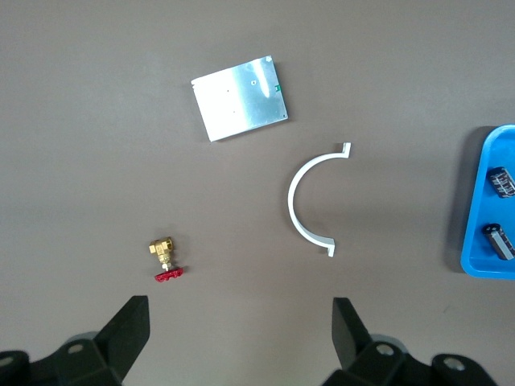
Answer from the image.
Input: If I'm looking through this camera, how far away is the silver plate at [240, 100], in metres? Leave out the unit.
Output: 0.488
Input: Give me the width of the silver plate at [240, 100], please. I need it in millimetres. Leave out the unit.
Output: 128
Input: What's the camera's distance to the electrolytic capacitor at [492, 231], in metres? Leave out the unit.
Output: 0.531
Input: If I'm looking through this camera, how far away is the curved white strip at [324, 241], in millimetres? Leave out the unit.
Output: 548
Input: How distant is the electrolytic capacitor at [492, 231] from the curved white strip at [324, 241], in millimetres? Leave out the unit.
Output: 288
